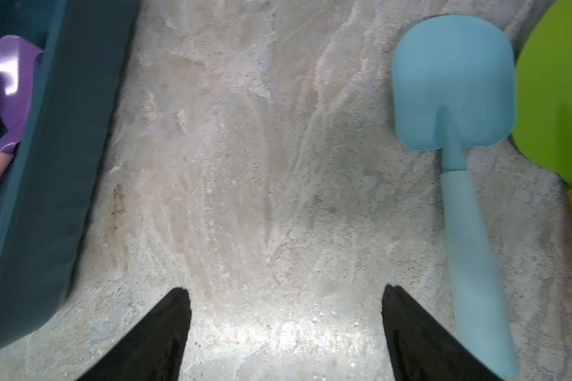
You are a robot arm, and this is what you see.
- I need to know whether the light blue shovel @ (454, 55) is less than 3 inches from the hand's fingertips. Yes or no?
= no
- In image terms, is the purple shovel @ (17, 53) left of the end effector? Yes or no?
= yes
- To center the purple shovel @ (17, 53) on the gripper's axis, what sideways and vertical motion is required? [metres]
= 0.241 left; 0.071 up
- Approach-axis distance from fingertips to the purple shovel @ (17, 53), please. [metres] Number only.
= 0.176
